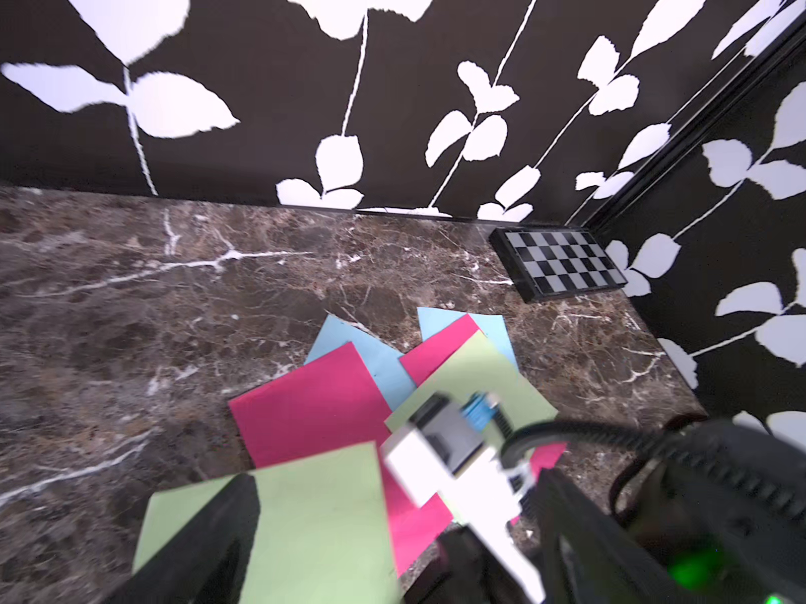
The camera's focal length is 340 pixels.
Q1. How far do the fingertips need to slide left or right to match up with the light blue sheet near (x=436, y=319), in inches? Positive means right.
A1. 2.5

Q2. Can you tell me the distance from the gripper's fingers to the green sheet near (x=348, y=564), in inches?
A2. 4.8

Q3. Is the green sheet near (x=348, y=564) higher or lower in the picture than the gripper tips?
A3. lower

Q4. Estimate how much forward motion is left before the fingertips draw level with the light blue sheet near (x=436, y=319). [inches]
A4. 14.2

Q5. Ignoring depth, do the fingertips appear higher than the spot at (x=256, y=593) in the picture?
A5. yes

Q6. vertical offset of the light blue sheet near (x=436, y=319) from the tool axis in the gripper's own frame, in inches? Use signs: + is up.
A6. -6.5

